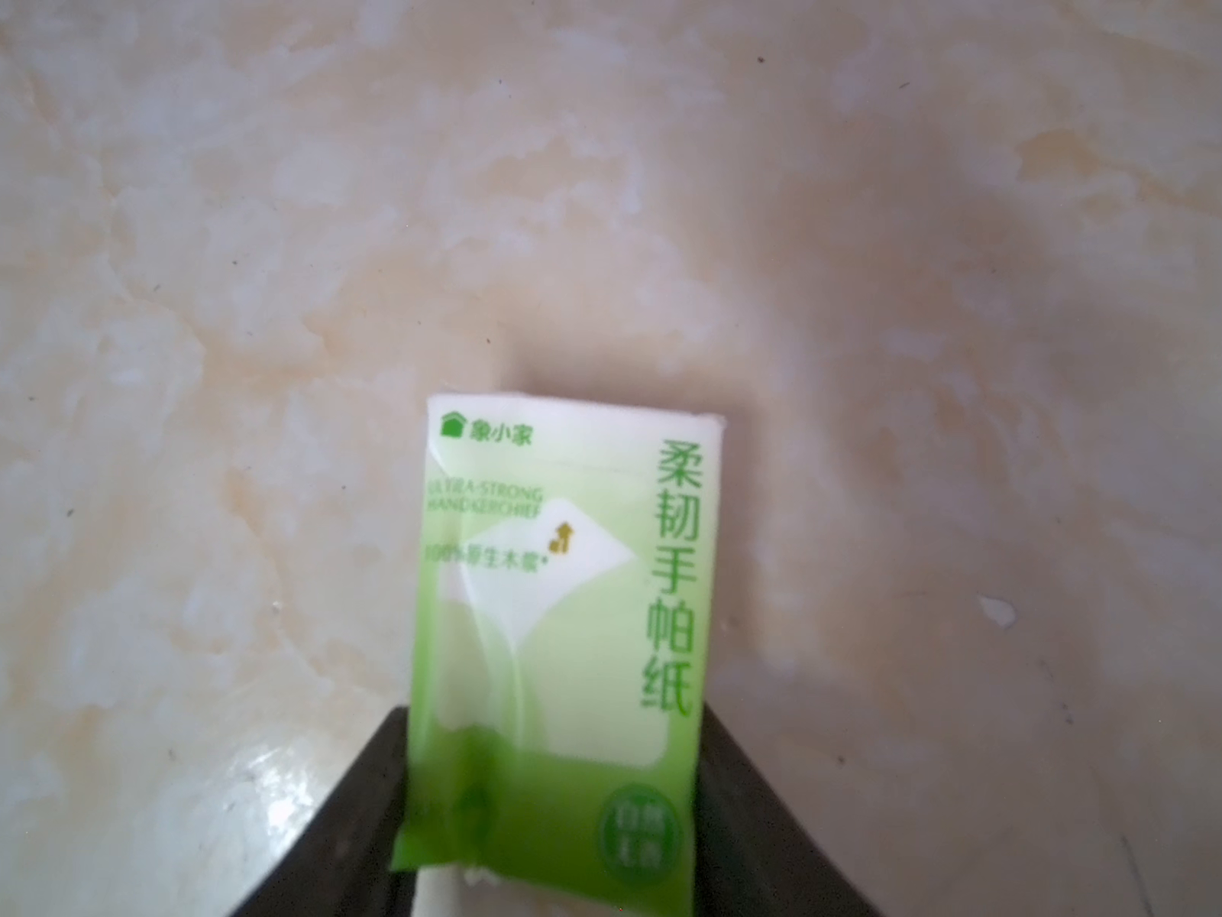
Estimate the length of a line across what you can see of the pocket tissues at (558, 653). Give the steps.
Actual size ≈ 4.3 cm
Edges: (414, 642), (706, 666)
Size in the image = √((706 - 414)² + (666 - 642)²) = 293 px
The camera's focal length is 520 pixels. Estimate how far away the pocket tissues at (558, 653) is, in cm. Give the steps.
Depth = focal length × actual size / size in the image = 520 × 4.3 / 293 = 7.6 cm
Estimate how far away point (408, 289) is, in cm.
13.0
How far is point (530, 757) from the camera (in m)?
0.07
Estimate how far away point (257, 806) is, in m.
0.10
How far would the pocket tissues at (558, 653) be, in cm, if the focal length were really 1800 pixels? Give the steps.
Depth = focal length × actual size / size in the image = 1800 × 4.3 / 293 = 26.4 cm
